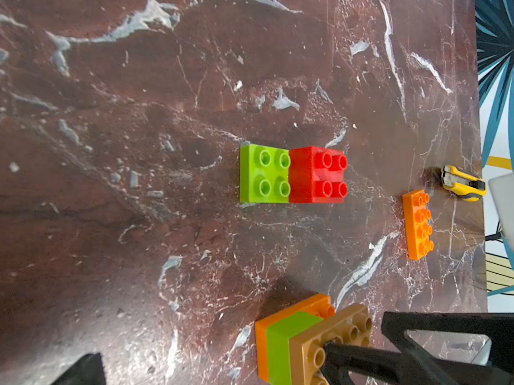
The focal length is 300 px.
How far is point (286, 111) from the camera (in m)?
0.208
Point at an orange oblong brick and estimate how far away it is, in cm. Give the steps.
Pixel: (419, 230)
Edge pixels: (415, 190), (421, 257)
Size in the image = sqrt((421 - 415)**2 + (257 - 190)**2) = 67 px
Real size ~ 6.6 cm
Distance from the camera = focal length * real size / size in the image = 300 * 6.6 / 67 = 29.6 cm
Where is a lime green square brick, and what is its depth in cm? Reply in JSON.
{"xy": [265, 162], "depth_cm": 17.9}
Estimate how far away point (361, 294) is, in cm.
26.2
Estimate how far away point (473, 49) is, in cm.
48.7
